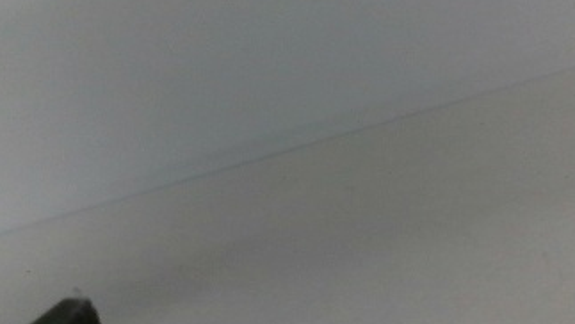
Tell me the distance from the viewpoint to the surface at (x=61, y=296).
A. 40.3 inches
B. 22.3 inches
B. 22.3 inches
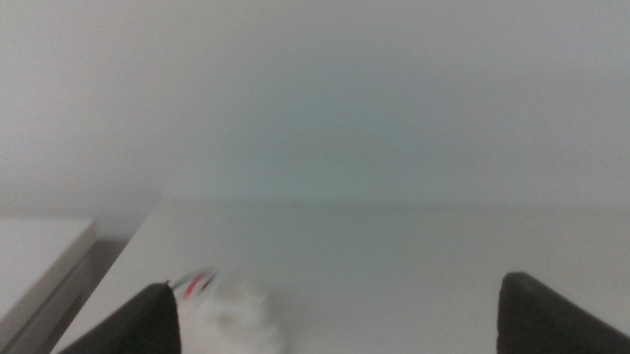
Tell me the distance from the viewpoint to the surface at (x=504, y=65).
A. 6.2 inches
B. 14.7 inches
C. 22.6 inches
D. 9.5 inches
C. 22.6 inches
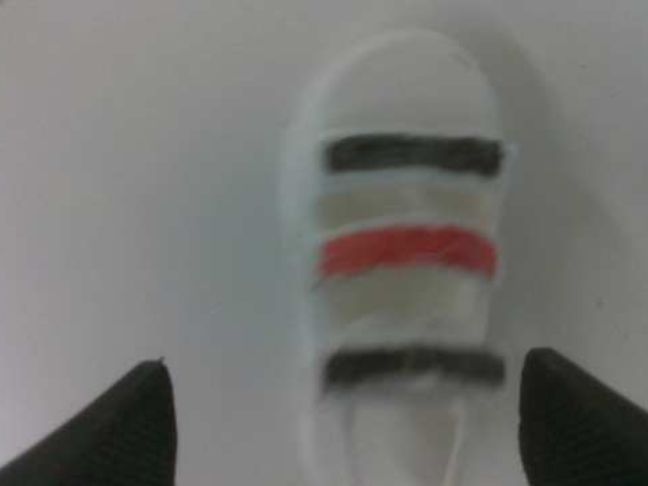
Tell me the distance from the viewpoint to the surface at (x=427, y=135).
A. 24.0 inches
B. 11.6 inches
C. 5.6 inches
C. 5.6 inches
